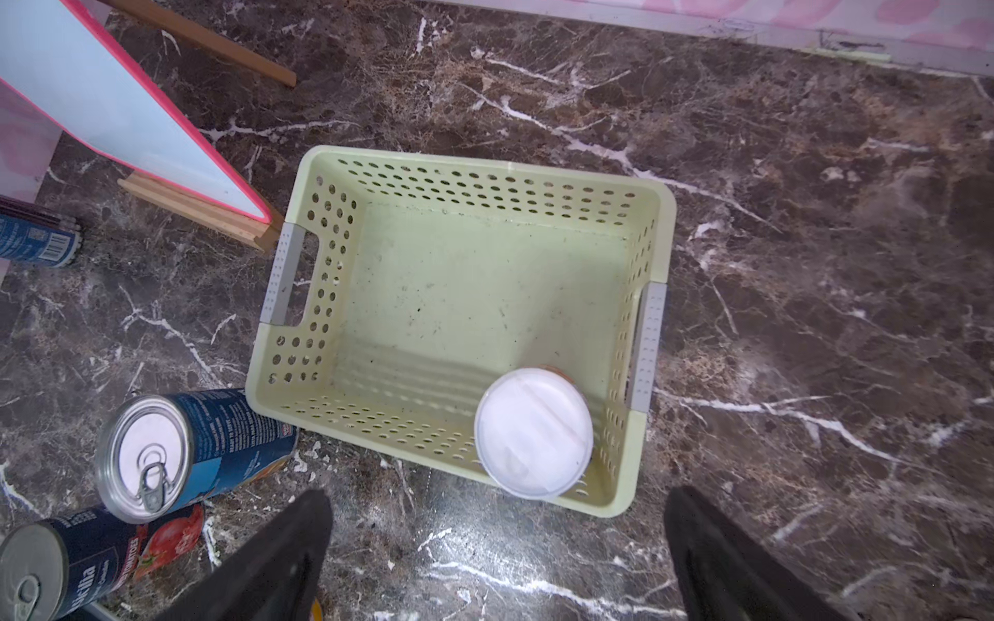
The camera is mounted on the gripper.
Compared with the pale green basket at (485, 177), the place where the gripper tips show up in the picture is lower.
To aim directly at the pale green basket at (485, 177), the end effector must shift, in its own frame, up.
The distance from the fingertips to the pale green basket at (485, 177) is 9.1 inches.
